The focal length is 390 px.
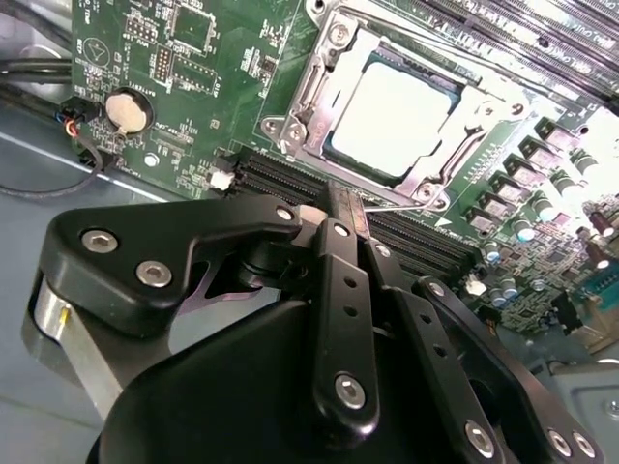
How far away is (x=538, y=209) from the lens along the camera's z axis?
186 millimetres

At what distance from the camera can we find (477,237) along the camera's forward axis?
0.684 ft

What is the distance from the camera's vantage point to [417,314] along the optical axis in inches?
3.62

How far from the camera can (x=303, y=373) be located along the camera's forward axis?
0.07 meters

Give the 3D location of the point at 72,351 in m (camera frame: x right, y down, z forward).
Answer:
(-0.044, 0.023, 0.071)

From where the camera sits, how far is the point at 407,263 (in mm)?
224

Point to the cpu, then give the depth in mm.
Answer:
(393,122), 166 mm

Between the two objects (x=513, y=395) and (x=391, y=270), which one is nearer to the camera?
(x=513, y=395)

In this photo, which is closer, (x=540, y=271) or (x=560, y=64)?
(x=560, y=64)

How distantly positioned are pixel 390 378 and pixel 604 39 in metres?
0.15

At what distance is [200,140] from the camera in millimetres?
194

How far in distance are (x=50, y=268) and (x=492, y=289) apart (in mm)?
227

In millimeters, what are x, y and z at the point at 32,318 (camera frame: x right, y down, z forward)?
(-56, 18, 77)

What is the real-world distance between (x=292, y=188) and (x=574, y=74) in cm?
13.1

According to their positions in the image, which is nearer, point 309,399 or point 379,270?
point 309,399

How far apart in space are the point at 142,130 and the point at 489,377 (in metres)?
0.18

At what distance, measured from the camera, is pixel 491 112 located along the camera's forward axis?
161 millimetres

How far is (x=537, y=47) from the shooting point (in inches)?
5.77
